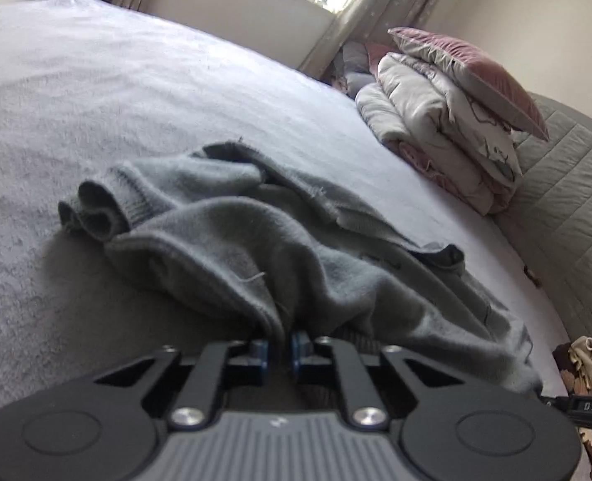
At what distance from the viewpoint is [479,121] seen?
2.376ft

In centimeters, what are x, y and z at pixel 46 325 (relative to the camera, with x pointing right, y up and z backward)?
(-11.6, -3.9, -10.6)

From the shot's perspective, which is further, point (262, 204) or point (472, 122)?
point (472, 122)

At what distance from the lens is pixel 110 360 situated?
115mm

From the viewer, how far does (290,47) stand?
6.718 ft

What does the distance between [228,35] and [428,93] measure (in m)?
1.826

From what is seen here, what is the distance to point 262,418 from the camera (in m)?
0.059

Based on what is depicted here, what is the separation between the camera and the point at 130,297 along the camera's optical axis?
144 millimetres

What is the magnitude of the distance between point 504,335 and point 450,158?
0.634m

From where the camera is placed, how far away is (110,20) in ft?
2.209

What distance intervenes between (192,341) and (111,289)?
0.052m

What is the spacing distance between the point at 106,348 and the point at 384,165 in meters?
0.645

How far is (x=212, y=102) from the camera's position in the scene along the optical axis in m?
0.427

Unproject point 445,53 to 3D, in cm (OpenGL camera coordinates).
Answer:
(45.2, 55.7, -72.3)

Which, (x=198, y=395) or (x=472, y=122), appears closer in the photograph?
(x=198, y=395)

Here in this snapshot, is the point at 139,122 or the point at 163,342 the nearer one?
the point at 163,342

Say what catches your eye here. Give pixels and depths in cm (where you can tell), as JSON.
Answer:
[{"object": "pink pillow", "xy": [477, 71], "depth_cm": 61.8}, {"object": "headboard", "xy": [573, 192]}]

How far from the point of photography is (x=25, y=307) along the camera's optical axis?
104 mm
